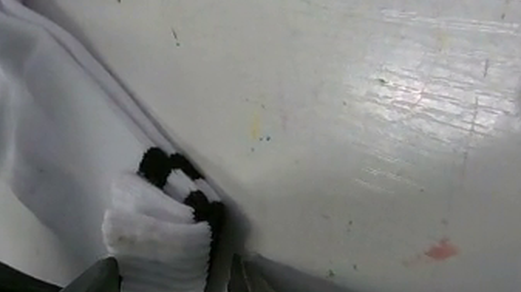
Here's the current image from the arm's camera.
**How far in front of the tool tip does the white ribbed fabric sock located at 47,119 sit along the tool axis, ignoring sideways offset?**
around 67mm

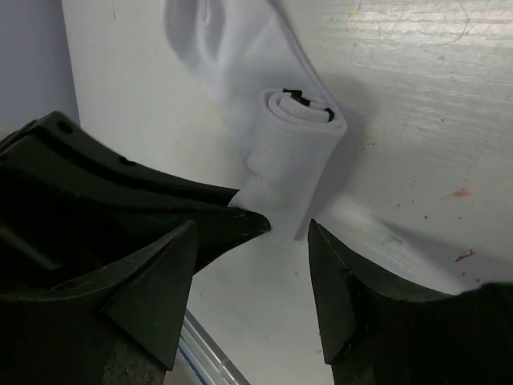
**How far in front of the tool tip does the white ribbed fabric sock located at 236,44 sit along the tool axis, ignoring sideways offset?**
around 126mm

